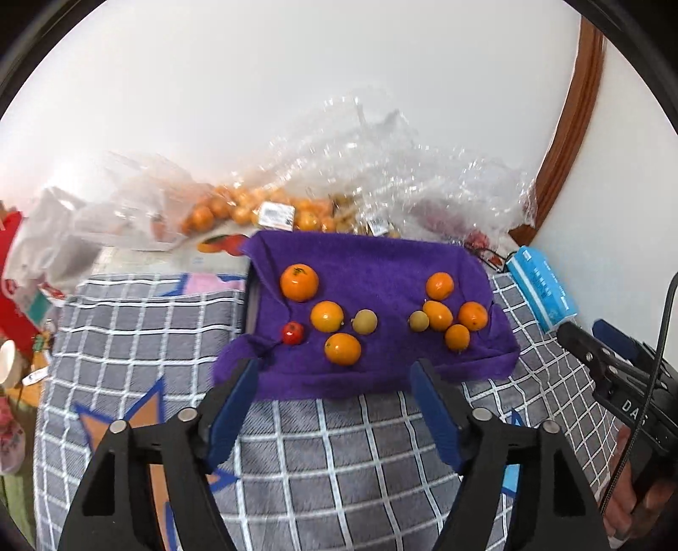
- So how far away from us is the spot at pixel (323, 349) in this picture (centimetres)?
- 26.9 cm.
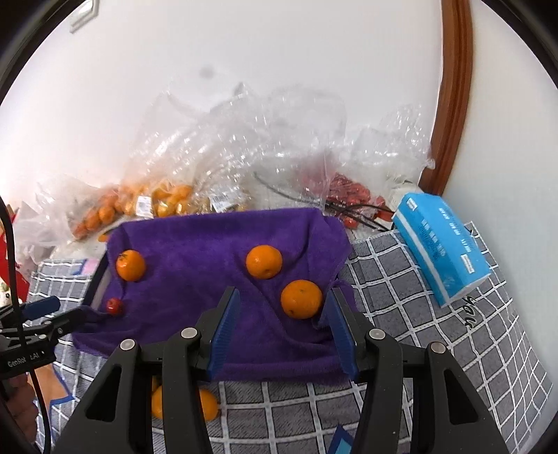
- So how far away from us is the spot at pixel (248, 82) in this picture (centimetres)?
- 30.4 cm.
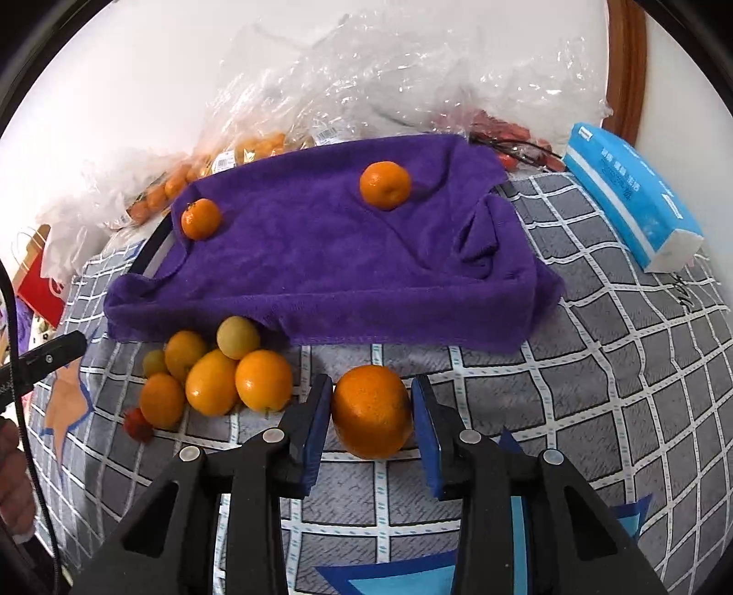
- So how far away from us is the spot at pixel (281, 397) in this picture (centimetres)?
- 13.3 cm.
